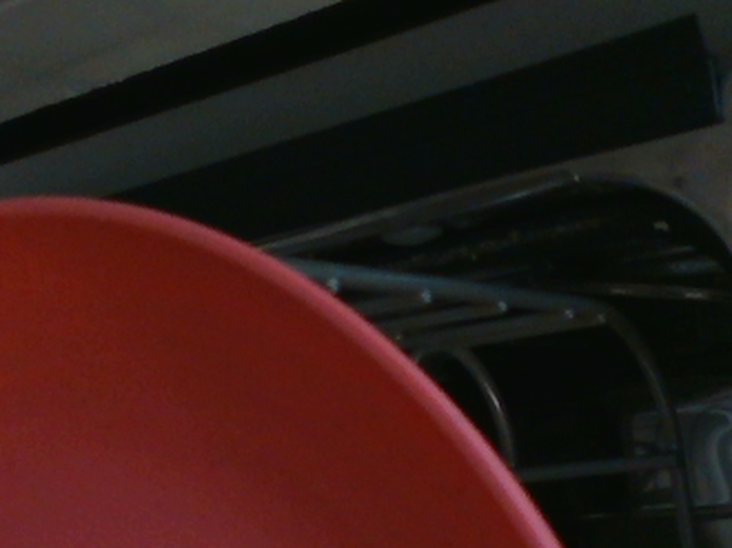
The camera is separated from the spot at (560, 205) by 35.4 cm.
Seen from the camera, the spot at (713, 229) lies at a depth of 31.6 cm.
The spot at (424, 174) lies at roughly 36.0 cm from the camera.
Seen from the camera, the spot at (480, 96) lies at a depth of 34.4 cm.
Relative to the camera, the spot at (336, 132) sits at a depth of 37.6 cm.
